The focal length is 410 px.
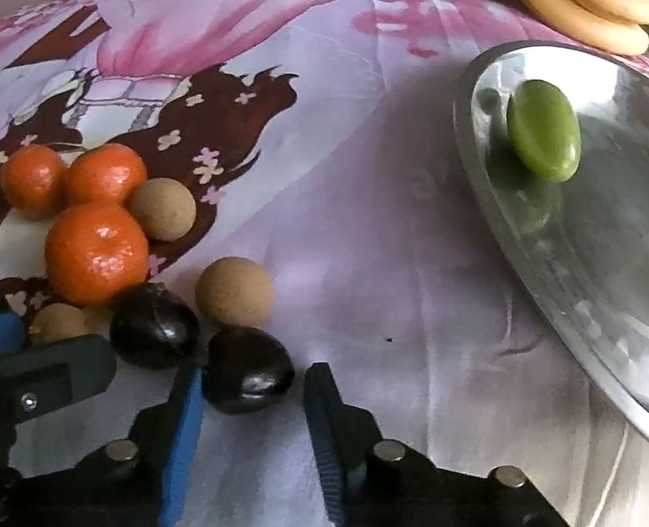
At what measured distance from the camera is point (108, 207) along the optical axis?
0.442 feet

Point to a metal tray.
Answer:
(642, 277)

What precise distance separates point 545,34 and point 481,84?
163mm

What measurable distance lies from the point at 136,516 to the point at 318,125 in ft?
0.574

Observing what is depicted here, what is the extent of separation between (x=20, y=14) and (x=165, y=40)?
295 millimetres

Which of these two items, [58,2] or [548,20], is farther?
[58,2]

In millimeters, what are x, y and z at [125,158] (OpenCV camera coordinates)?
(-83, -45, 154)

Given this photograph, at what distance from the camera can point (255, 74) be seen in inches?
8.37

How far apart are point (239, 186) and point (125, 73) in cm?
13.5

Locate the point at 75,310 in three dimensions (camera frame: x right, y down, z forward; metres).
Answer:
(-0.089, 0.017, 0.127)

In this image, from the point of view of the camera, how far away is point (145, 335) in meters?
0.123

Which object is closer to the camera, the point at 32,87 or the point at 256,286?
the point at 256,286

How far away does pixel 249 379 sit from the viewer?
4.56 inches

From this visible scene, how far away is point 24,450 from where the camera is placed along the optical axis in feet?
0.361

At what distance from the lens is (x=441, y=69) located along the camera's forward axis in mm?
213

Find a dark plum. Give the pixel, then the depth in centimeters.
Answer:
[245,363], 11.8 centimeters

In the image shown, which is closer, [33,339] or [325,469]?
[325,469]

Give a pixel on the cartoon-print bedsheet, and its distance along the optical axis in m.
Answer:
(375,223), 0.160 m

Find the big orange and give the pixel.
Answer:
(96, 254)

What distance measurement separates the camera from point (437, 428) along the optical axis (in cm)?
12.0

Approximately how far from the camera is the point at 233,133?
189mm
